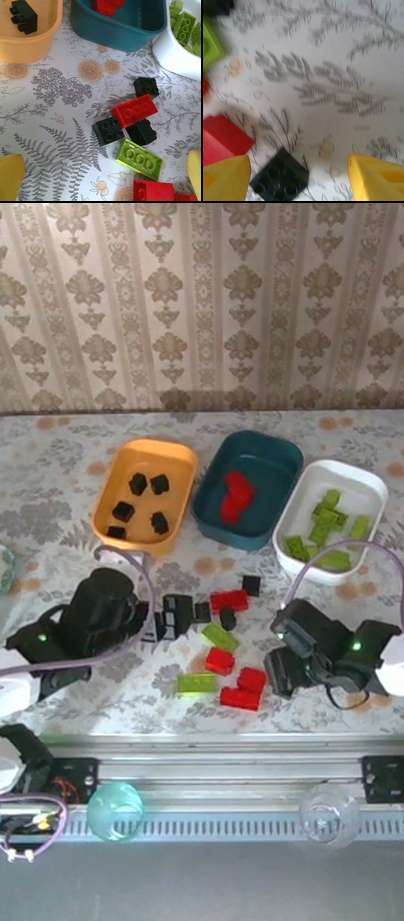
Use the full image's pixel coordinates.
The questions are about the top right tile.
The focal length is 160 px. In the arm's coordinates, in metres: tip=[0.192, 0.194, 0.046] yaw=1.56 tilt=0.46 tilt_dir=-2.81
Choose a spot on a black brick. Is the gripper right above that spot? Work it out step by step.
Black brick: pixel (281, 178)
Spot straight below the gripper: (306, 145)
Gap right in the picture ≈ -0.016 m
Gap up in the picture ≈ -0.019 m
Picture right, in the arm's axes = (cos(yaw), sin(yaw)) = (cos(1.56), sin(1.56)) = (0.011, 1.000)
Picture up, in the arm's axes = (-sin(yaw), cos(yaw)) = (-1.000, 0.011)
Move = gap right × picture right + gap up × picture up = -0.016 × (0.011, 1.000) + (-0.019) × (-1.000, 0.011) = (0.019, -0.016) m
New position = tip + move = (0.192, 0.194) + (0.019, -0.016) = (0.211, 0.178) m
Distance to move = √(0.019² + (-0.016)²) = 0.025 m
Lined up (within 0.02 m)? 0.025 ≥ 0.02, so no
